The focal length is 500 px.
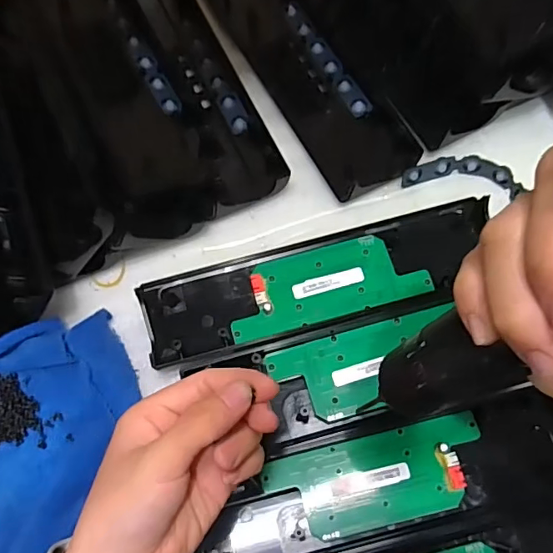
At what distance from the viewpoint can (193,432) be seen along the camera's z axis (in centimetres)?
22.1

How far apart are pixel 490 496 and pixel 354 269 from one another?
0.562 ft

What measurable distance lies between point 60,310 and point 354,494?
23.6cm

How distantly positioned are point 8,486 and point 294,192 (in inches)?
11.05

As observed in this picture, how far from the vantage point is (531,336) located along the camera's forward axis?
139 mm

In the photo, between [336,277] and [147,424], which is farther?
[336,277]

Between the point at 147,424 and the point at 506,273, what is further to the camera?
the point at 147,424

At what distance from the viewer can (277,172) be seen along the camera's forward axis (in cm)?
37.9

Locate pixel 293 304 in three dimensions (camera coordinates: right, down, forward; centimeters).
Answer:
(1.1, 2.2, 33.8)

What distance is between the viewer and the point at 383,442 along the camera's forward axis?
0.293 meters

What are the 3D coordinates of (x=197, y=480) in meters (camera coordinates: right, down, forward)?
(-0.043, 0.110, 0.248)

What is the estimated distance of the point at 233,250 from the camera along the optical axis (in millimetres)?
372

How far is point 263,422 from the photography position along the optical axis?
237 millimetres

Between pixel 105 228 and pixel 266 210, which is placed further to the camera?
pixel 266 210

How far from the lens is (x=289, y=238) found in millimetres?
373

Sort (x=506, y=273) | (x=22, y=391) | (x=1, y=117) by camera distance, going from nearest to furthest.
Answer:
(x=506, y=273)
(x=22, y=391)
(x=1, y=117)

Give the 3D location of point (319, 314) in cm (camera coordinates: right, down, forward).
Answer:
(2.9, 2.8, 33.4)

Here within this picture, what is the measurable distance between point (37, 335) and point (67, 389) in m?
0.042

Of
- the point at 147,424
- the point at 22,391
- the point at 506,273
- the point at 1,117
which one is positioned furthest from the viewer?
the point at 1,117

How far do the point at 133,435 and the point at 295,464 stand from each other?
4.03 inches

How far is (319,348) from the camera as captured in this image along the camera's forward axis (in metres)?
0.324

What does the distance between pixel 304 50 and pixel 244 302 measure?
0.220 metres

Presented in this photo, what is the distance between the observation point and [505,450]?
0.947ft
